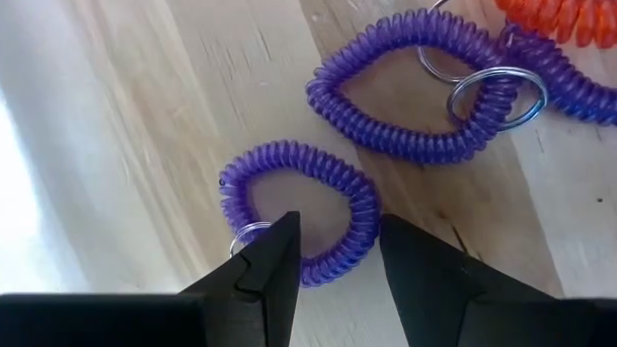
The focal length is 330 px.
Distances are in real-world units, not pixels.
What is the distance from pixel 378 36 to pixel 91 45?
8.3cm

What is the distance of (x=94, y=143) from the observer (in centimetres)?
10.3

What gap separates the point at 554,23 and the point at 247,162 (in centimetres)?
7.6

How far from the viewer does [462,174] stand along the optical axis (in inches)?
2.99

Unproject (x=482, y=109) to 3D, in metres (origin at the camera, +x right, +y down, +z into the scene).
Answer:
(0.039, -0.014, 0.072)

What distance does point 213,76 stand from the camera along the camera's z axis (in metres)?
0.087

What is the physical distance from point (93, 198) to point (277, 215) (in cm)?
6.4

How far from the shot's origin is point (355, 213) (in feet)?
0.276

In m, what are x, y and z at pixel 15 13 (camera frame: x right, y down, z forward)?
(-0.089, -0.048, 0.100)

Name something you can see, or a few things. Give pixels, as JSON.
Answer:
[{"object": "metal key ring", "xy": [455, 93]}]

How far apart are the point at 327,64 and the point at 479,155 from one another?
4.1 cm

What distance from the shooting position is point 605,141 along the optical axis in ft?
0.222

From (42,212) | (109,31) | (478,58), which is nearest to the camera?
(478,58)

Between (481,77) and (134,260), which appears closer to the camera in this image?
(481,77)

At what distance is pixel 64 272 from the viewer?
0.118 m

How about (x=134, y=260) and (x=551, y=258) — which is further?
(x=134, y=260)

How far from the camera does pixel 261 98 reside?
8.5 centimetres

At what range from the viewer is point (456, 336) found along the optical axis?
0.062 meters
